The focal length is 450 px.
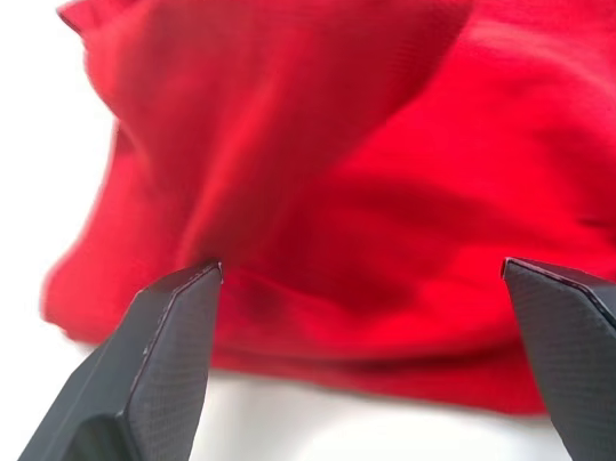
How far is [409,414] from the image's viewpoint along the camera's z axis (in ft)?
0.37

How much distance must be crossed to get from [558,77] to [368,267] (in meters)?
0.09

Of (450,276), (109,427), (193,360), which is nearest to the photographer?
(109,427)

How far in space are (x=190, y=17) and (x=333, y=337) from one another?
0.08m

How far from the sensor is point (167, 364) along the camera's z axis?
6.8 centimetres

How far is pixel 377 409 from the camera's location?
0.375 ft

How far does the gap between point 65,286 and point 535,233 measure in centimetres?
13.6

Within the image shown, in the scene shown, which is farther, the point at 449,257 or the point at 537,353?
the point at 449,257

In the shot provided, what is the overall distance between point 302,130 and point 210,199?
0.084 feet

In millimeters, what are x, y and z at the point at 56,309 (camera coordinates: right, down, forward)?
(-76, 24, 136)

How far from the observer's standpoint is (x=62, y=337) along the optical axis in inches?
5.55

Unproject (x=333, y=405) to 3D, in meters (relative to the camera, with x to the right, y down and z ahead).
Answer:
(0.007, 0.046, 0.117)

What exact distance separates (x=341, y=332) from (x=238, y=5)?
0.08 metres

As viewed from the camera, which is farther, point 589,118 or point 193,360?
point 589,118

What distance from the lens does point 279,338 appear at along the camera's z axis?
111 millimetres

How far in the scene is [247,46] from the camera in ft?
0.26

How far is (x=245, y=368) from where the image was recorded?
117 millimetres

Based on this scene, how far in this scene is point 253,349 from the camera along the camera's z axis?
113 millimetres

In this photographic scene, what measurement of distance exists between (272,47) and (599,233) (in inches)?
3.98

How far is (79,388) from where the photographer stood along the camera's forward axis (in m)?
0.06

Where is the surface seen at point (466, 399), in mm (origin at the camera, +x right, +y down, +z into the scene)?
(39, 41, 107)

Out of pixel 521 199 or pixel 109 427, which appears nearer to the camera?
pixel 109 427

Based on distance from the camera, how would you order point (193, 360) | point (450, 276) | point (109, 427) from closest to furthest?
point (109, 427) → point (193, 360) → point (450, 276)
